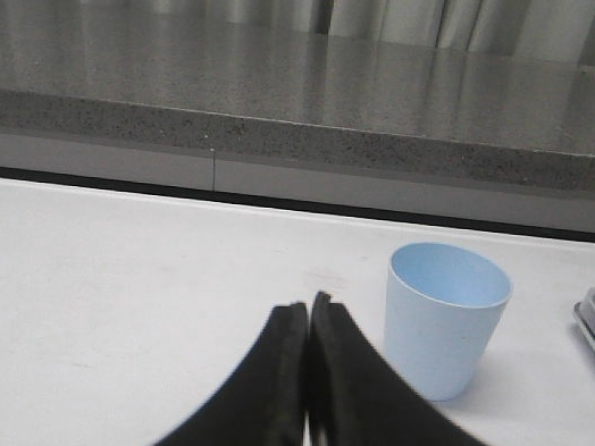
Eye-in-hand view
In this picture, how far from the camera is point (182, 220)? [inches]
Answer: 21.6in, roughly.
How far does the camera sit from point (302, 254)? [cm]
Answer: 51.1cm from the camera.
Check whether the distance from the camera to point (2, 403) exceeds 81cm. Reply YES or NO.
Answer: NO
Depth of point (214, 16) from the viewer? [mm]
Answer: I'd estimate 1136mm.
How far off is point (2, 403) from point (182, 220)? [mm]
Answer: I get 251mm.
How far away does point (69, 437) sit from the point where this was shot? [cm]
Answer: It's about 31.1cm away.
